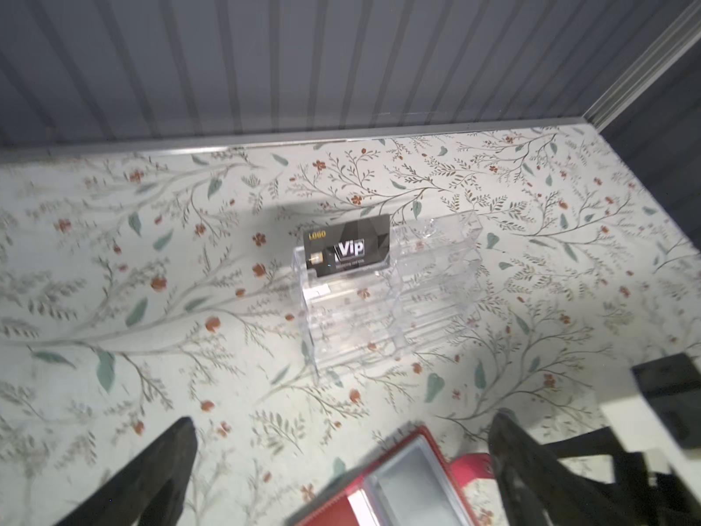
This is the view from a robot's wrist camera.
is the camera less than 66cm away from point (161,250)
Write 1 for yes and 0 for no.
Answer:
1
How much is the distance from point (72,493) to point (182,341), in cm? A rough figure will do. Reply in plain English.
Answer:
As the crow flies, point (72,493) to point (182,341) is 13cm.
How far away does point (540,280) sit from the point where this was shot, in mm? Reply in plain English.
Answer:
In this image, the depth of point (540,280) is roughly 427mm.
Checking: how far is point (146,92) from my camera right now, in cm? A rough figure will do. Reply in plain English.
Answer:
The depth of point (146,92) is 36cm.
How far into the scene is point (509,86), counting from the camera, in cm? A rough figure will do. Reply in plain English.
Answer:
The distance from the camera to point (509,86) is 54cm.
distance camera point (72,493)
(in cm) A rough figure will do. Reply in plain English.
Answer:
In camera coordinates, point (72,493) has a depth of 23cm.
